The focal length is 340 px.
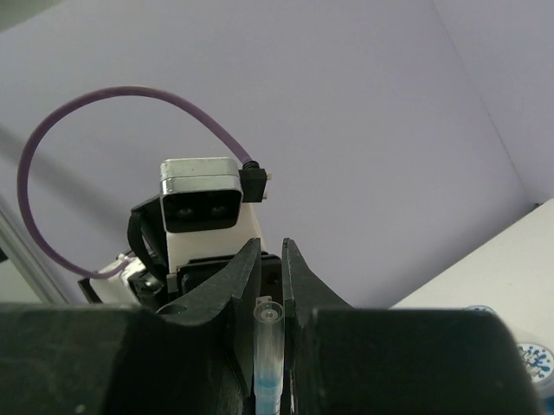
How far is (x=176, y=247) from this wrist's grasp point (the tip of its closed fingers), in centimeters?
7.6

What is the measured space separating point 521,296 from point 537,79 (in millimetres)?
418

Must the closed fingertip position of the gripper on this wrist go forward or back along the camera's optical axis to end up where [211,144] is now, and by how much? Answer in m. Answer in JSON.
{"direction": "forward", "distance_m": 0.539}

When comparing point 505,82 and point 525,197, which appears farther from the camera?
point 525,197

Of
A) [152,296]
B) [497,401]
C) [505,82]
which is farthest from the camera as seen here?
[505,82]

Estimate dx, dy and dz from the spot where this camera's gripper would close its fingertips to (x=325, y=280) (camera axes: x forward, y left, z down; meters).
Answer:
(0.619, -0.097, 0.152)

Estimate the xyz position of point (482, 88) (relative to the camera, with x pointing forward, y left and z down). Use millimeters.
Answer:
(775, -456, -269)

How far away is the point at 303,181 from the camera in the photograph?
0.74 metres

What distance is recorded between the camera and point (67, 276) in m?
0.67

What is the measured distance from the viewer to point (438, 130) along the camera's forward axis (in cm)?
79.2

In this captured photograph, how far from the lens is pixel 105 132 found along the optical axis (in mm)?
651

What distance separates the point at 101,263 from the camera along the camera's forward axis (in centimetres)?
66.5

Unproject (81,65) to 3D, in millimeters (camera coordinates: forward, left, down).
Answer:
(642, 387, -267)

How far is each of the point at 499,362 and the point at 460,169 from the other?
882 mm

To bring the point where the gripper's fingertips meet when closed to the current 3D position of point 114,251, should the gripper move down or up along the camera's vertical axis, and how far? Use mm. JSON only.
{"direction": "down", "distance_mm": 72}

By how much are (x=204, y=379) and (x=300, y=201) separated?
68.9cm

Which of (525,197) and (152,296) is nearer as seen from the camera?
(152,296)

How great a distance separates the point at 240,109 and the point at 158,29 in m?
0.22

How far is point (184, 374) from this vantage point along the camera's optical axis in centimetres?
5.4

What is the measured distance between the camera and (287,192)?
74.0 centimetres

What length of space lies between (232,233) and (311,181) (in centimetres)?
55.3

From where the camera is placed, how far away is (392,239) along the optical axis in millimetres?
790

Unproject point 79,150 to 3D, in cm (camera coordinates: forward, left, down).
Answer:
(64.6, 39.4, -10.4)

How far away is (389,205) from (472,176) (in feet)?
0.73

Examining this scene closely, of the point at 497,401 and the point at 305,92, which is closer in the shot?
the point at 497,401

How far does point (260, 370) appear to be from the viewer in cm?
12.2

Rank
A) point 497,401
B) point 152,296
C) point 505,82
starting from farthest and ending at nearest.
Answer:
point 505,82 > point 152,296 > point 497,401
